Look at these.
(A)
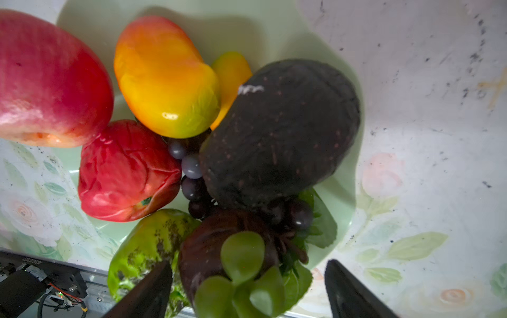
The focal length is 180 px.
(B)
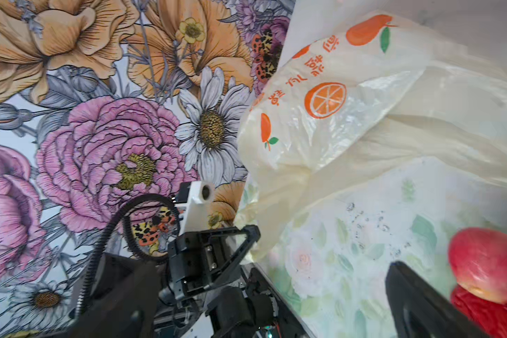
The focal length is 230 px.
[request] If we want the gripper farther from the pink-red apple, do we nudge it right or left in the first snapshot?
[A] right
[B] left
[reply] [A] right
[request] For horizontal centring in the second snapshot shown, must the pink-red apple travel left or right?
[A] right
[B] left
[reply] [B] left
